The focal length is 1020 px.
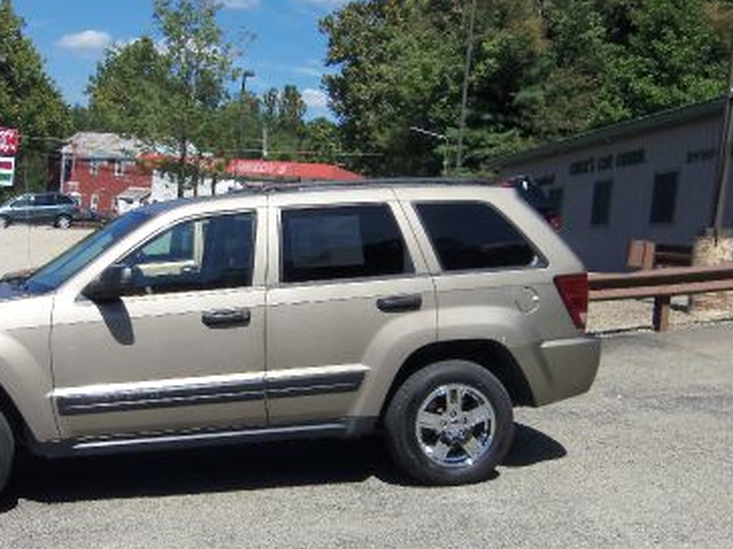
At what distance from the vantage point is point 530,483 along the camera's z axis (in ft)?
20.5

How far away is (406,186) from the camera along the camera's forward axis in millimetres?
6382

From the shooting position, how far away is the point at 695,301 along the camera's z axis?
14066 millimetres

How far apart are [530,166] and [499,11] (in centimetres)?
1550

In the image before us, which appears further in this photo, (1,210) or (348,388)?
(1,210)

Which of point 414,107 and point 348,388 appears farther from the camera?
point 414,107

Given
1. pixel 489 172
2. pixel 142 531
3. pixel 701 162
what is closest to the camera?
pixel 142 531

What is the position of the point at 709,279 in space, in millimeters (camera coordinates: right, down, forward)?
(3985, 74, 12436)

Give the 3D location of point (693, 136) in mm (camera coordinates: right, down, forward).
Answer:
(6500, -2742, 21446)

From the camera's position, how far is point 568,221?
1161 inches

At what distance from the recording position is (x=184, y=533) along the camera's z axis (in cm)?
520

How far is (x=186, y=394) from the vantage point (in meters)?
5.66

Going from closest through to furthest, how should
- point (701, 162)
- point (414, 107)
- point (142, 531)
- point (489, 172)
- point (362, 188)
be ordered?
1. point (142, 531)
2. point (362, 188)
3. point (701, 162)
4. point (489, 172)
5. point (414, 107)

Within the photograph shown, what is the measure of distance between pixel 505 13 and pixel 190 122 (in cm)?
1906

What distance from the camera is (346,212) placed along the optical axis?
20.3 feet

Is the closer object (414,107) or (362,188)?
(362,188)

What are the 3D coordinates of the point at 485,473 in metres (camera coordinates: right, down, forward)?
(0.71, 1.20, 6.20)

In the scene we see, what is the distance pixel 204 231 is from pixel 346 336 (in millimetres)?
1027

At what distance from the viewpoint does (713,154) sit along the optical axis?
67.2 ft

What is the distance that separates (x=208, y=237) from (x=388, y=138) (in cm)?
4744

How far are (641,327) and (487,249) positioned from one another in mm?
6869

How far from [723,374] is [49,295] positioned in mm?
6592

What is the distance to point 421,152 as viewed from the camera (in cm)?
4957
